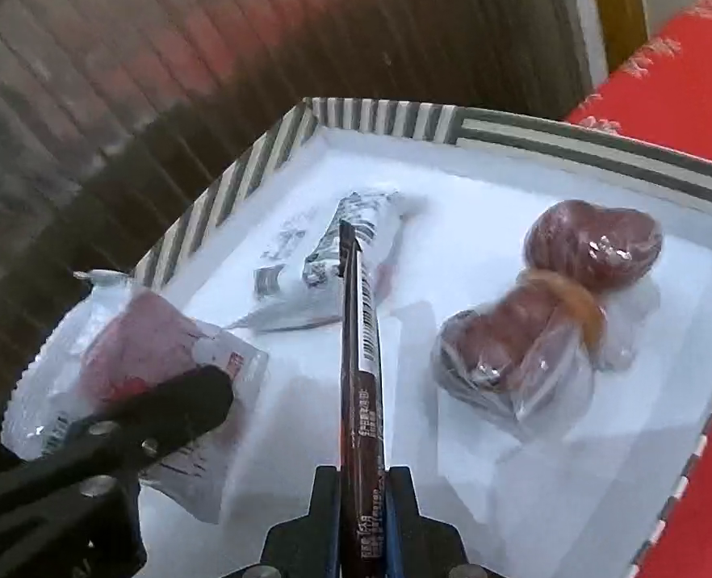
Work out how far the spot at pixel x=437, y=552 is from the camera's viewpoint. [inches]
Roughly 3.2 in.

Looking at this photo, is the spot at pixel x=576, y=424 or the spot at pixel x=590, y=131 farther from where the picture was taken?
The spot at pixel x=590, y=131.

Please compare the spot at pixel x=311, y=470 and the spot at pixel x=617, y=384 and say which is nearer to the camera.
The spot at pixel x=617, y=384.

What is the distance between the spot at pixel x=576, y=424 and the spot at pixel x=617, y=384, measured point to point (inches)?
Roughly 0.7 in.

